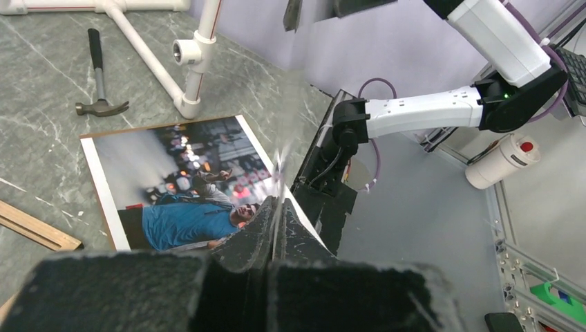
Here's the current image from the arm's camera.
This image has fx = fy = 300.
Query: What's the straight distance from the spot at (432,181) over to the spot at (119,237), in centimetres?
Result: approx 71.8 centimetres
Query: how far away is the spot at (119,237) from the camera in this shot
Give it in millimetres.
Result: The spot at (119,237) sits about 414 millimetres away.
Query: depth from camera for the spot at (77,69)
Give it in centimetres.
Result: Looks like 56.3 centimetres.
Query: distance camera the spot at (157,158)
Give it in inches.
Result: The spot at (157,158) sits about 20.1 inches away.
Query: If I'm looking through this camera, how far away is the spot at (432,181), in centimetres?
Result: Estimated at 78.4 centimetres.
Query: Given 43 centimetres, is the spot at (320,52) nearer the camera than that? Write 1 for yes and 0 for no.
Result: 0
